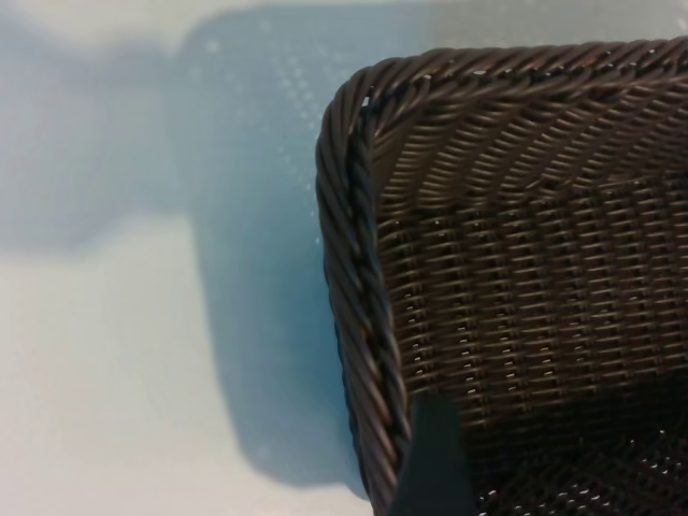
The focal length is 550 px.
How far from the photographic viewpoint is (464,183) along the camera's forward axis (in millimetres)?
126

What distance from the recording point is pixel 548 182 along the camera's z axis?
0.13 m

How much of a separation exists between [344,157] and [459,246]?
0.166 feet

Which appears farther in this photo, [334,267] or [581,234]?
[581,234]

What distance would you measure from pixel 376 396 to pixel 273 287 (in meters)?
0.04

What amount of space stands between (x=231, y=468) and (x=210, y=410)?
14mm

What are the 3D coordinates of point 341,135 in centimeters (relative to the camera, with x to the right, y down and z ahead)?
(-0.2, -1.8, 9.3)

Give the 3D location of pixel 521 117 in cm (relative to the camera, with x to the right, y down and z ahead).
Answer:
(3.3, -2.4, 10.9)

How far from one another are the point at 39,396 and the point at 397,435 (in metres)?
0.07

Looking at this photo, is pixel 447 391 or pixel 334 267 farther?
pixel 447 391

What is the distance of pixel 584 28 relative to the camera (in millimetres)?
162

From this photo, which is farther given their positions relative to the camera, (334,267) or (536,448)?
(536,448)

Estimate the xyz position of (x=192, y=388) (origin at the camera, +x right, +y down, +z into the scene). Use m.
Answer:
(-0.034, 0.031, 0.120)

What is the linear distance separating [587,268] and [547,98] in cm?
5.3

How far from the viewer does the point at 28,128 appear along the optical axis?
112mm

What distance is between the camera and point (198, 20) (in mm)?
126

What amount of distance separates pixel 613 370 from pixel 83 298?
4.90 inches

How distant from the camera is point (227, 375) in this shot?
0.12 m

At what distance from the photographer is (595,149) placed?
0.412ft

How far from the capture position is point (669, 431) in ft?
0.46

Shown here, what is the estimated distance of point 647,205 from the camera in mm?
142
